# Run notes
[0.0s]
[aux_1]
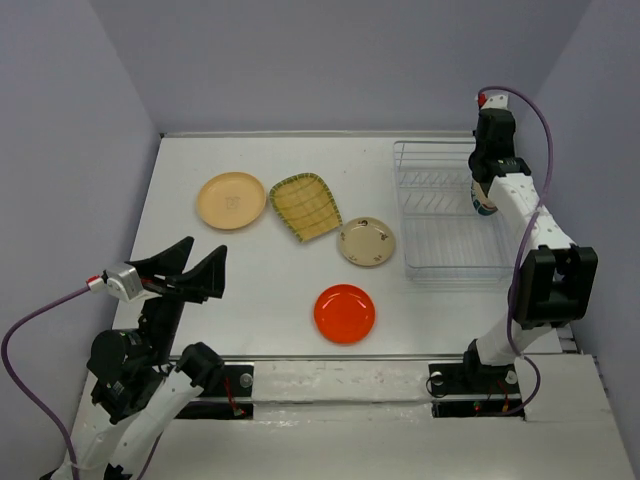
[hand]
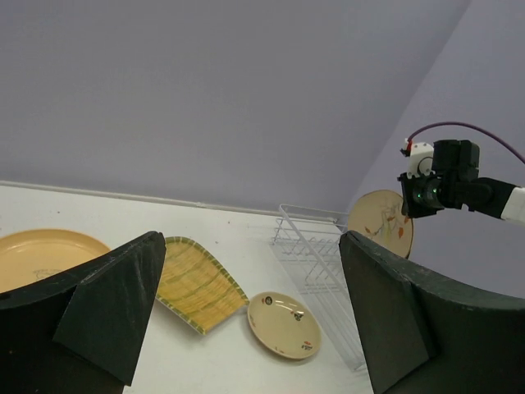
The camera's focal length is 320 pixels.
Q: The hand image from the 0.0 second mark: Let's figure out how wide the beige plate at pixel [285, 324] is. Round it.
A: 0.15 metres.
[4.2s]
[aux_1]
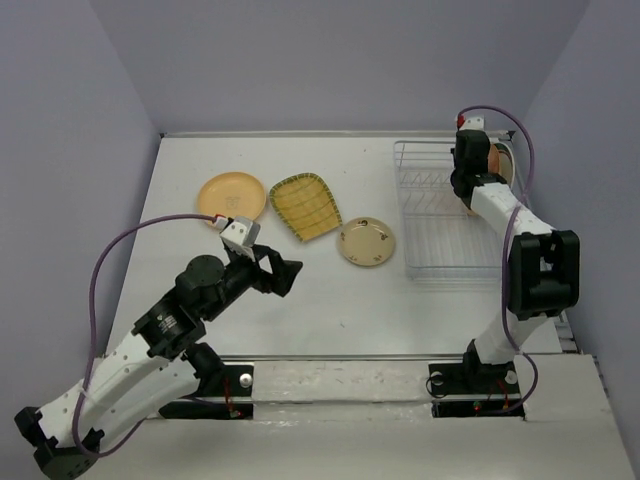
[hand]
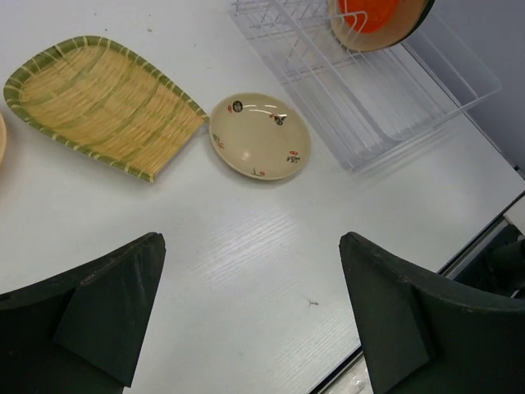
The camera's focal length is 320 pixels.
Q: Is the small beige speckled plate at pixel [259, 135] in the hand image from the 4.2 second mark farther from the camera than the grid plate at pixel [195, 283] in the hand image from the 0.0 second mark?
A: No.
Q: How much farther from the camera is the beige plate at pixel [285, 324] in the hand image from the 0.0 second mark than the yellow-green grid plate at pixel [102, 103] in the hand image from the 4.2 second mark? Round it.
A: 0.20 metres.
